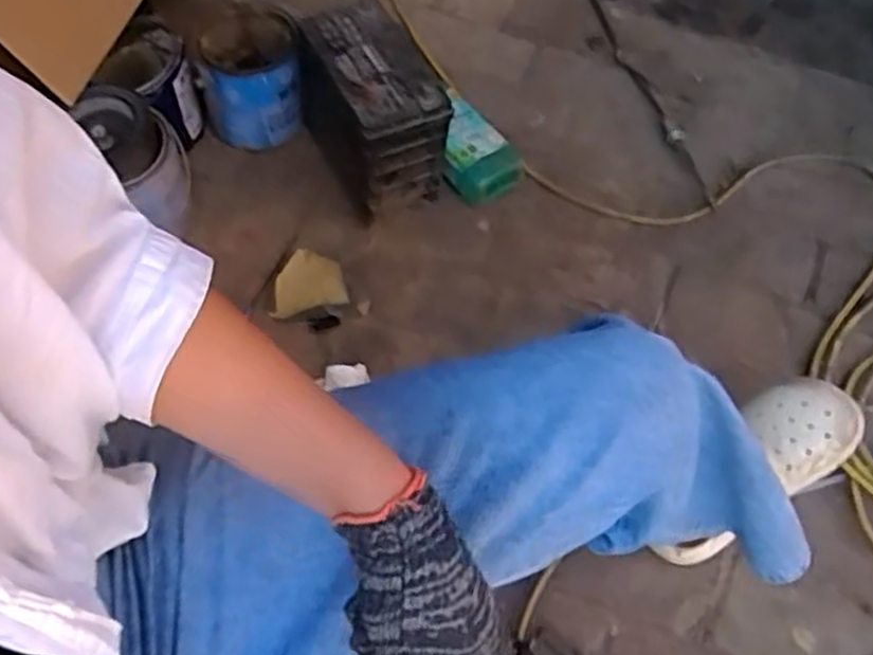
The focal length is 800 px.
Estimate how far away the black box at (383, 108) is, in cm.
112.8
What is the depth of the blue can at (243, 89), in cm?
122.1
